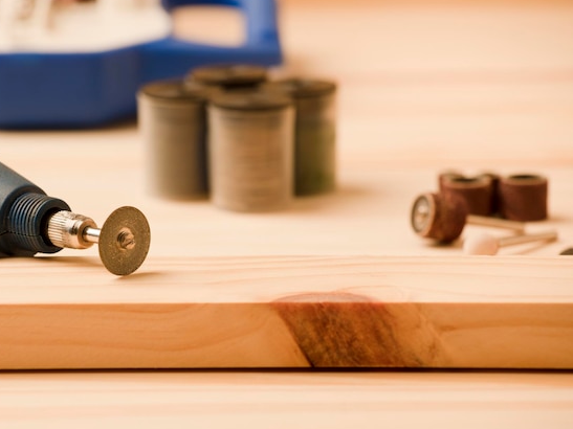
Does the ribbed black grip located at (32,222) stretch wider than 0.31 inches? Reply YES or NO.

YES

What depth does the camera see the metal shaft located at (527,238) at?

approx. 22.2 inches

